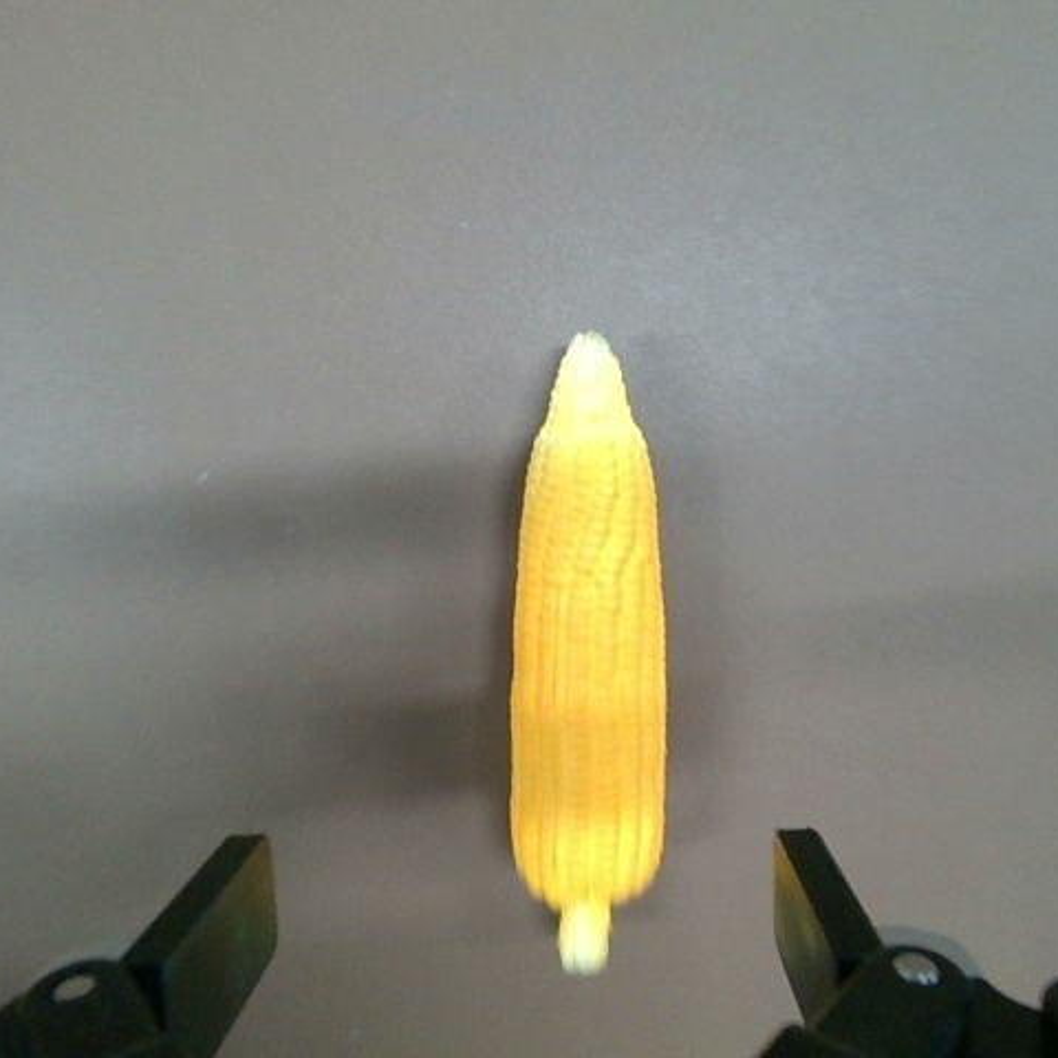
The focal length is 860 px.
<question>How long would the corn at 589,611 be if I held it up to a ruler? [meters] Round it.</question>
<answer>From one end to the other, the corn at 589,611 is roughly 0.20 meters.</answer>
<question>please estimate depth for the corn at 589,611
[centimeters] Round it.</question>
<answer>The corn at 589,611 sits 25 centimeters from the camera.</answer>
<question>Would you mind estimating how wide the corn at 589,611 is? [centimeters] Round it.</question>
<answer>The corn at 589,611 is approximately 5 centimeters in width.</answer>
